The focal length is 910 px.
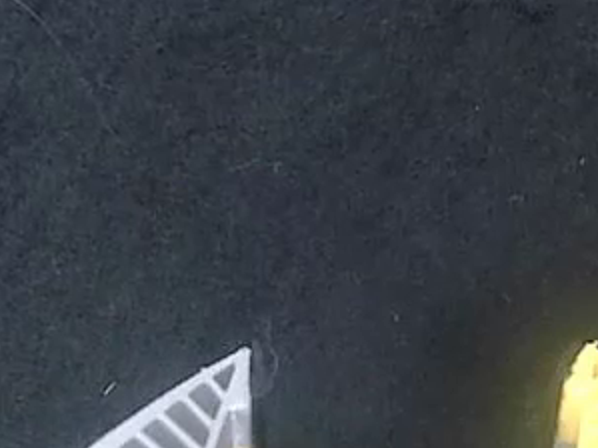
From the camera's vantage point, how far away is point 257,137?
0.19 m

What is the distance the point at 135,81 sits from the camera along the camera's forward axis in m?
0.18

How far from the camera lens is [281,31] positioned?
185 mm

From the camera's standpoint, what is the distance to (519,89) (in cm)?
18.6

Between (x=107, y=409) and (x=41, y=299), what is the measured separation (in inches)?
1.03

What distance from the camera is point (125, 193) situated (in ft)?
0.61

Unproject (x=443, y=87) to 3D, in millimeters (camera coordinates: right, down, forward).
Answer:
(30, -28, 186)

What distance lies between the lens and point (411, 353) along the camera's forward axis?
18.9cm

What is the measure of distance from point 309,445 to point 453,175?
64mm

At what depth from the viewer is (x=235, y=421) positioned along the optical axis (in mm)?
126

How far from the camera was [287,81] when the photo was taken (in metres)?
0.18

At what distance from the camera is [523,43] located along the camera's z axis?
7.30 inches

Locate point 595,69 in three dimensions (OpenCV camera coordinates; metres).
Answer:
(0.061, -0.032, 0.186)

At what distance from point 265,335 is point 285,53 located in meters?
0.06

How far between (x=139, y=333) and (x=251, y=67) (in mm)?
59

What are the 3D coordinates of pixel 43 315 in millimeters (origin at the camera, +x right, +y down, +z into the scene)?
(-51, 18, 187)

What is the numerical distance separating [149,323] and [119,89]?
47 millimetres

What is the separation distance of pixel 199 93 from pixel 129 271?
39 mm
